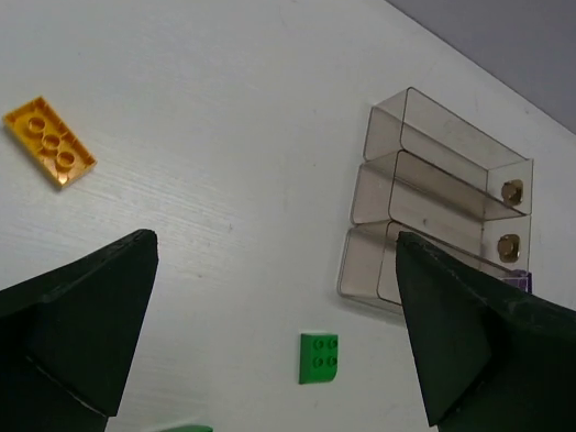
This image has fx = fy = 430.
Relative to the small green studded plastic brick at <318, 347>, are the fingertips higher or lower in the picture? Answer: higher
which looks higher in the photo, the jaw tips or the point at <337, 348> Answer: the jaw tips
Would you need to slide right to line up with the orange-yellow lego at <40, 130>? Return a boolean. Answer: false
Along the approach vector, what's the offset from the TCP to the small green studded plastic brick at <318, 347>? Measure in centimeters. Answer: 6.2 centimeters
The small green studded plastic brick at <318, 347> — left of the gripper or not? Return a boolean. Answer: false
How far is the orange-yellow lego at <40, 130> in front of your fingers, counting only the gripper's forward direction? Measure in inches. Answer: 6.4 inches
